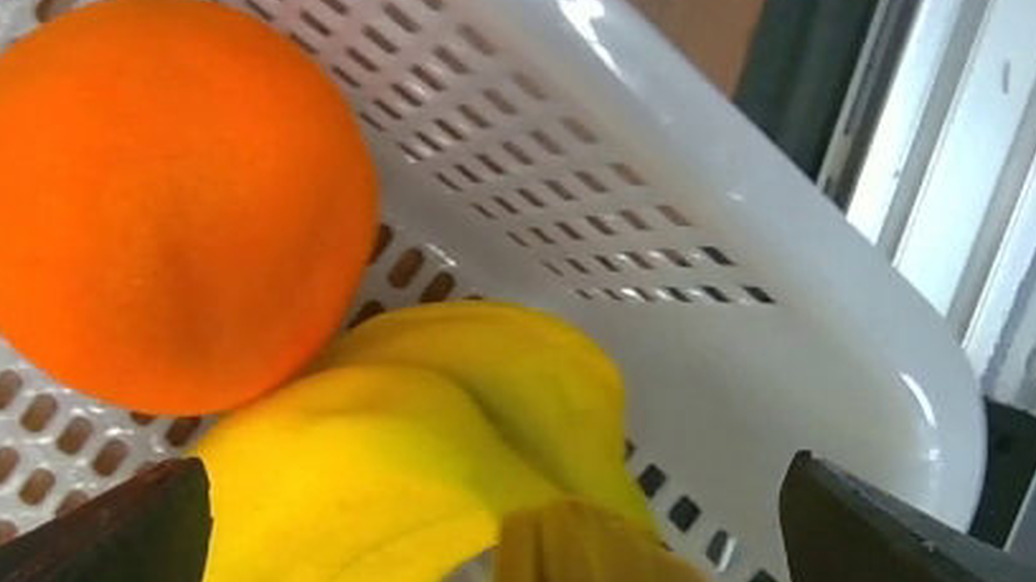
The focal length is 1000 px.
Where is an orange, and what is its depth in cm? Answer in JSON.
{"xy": [163, 184], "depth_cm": 15.7}
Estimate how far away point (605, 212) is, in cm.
17.6
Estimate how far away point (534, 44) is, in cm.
13.7
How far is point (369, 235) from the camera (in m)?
0.19
